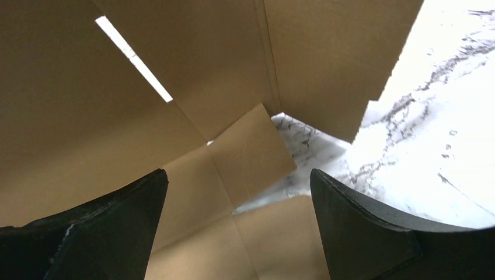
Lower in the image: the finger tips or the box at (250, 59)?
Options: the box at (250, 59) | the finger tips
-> the finger tips
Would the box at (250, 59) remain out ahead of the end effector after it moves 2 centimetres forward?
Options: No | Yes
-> Yes
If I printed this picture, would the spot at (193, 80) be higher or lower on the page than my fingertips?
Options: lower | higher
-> higher
